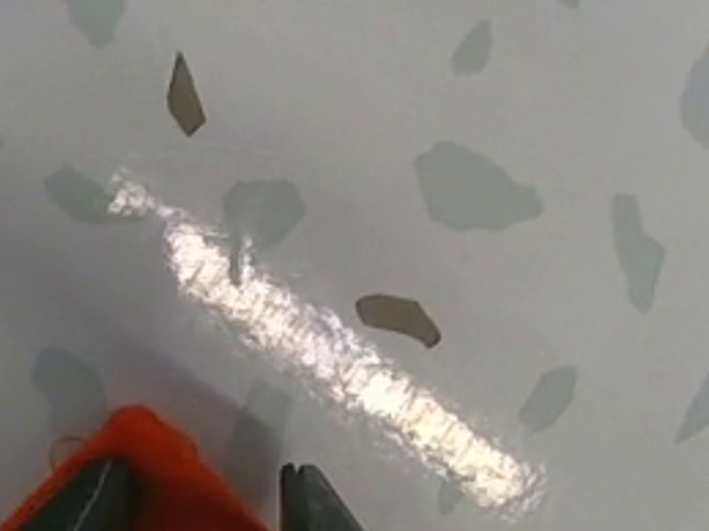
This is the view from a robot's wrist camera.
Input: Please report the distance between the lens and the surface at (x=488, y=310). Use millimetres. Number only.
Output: 164
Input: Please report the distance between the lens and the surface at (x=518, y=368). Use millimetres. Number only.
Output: 167
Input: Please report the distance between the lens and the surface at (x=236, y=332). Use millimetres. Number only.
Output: 153
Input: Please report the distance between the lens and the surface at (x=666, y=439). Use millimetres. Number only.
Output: 177
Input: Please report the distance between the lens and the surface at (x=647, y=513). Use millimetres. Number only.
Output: 177
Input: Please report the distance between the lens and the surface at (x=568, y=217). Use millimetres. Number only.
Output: 167
